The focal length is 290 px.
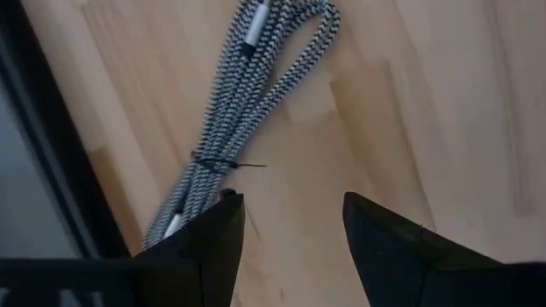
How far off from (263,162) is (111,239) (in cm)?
11.4

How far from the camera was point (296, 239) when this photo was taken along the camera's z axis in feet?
0.481

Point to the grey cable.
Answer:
[241,96]

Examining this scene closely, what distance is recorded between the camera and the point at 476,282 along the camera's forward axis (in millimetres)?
47

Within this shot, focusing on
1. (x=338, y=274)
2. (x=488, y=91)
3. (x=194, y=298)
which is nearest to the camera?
(x=194, y=298)

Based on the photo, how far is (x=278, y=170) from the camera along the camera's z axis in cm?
14.2

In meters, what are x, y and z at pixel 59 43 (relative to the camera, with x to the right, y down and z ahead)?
(-0.122, -0.063, 0.162)

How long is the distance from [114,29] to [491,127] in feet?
0.607

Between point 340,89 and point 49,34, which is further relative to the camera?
point 49,34

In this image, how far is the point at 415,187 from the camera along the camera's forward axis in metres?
0.126

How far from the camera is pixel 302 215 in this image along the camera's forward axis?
0.469ft

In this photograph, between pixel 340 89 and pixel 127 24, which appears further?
pixel 127 24

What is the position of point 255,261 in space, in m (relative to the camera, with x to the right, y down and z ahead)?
(-0.010, 0.060, 0.156)

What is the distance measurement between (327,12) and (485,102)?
7.3 centimetres

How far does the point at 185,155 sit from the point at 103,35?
79 millimetres

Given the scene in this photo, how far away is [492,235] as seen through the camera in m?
0.121

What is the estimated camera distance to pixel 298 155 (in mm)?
138

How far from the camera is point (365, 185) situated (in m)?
0.132
